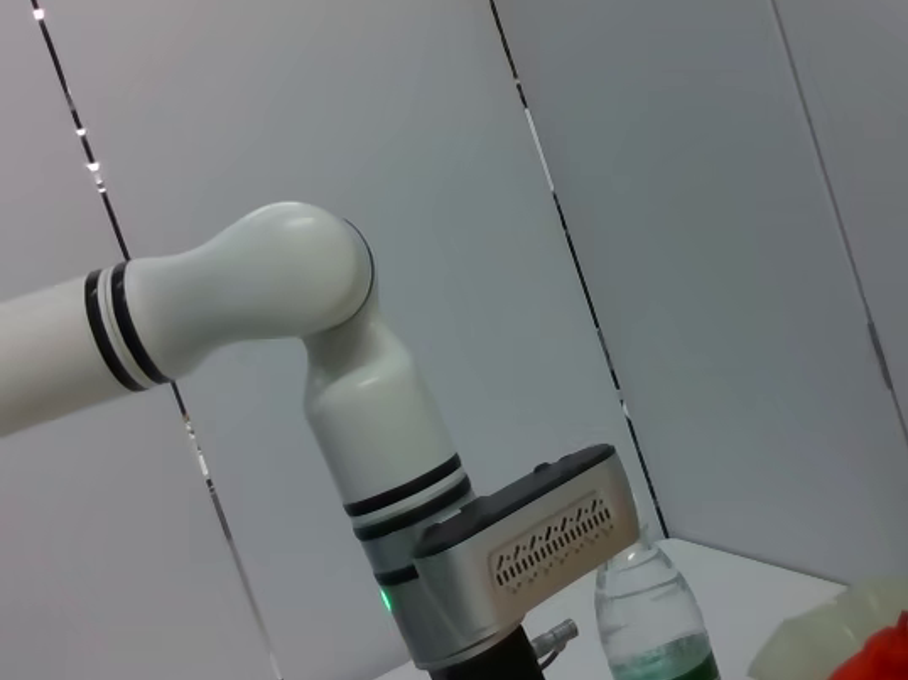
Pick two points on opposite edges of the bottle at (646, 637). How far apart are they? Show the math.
Physical size ~ 6.0 cm
Edge pixels: (603, 651), (703, 621)
Apparent size = sqrt((703 - 603)**2 + (651 - 621)**2) = 104 px
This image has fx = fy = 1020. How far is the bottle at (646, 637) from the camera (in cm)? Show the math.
Distance from the camera = focal length * physical size / apparent size = 1020 * 6.0 / 104 = 58.8 cm
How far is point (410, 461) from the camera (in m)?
0.464
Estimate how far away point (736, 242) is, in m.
0.798
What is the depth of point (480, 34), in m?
1.033
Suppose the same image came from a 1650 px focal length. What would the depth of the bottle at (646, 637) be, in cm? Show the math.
Distance from the camera = focal length * physical size / apparent size = 1650 * 6.0 / 104 = 95.2 cm
